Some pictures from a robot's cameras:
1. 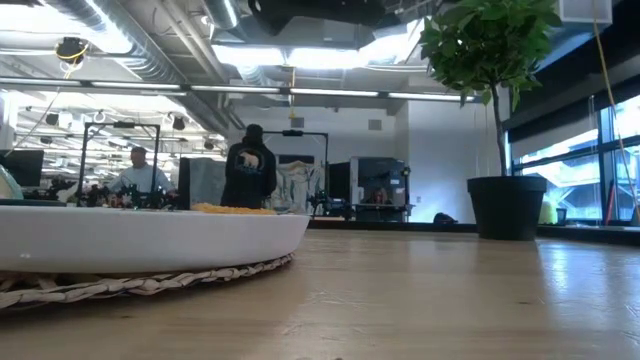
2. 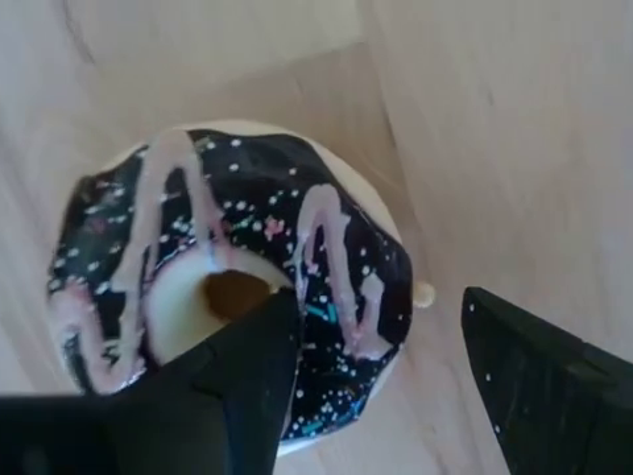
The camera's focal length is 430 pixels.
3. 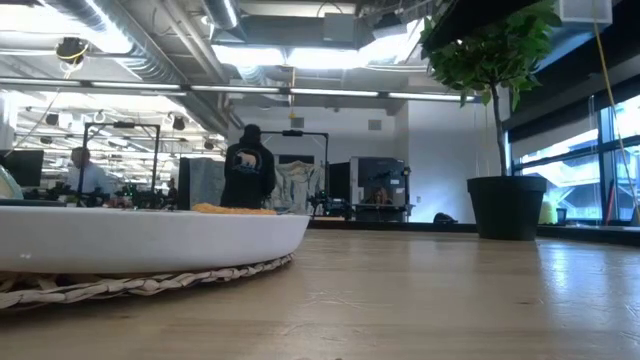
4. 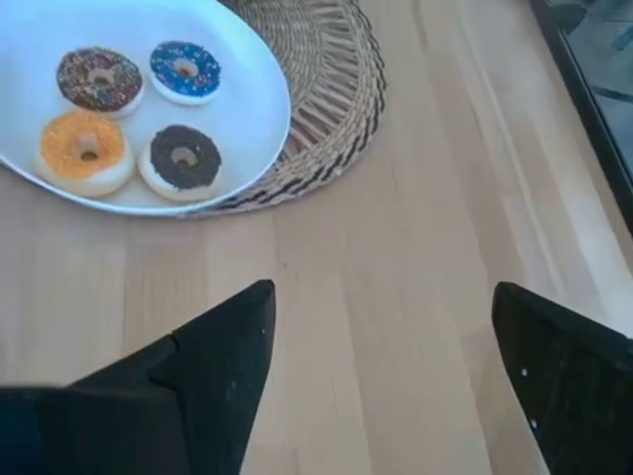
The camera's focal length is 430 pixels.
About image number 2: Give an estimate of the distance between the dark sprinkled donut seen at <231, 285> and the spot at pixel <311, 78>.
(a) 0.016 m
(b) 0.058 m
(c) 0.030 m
b
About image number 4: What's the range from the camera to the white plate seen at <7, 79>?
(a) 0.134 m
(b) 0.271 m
b
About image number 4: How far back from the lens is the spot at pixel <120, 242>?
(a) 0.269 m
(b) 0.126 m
a
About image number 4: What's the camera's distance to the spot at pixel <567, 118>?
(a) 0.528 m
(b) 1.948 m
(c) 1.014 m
a
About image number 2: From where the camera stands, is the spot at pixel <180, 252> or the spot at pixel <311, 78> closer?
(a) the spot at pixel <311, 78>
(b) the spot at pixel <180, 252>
b
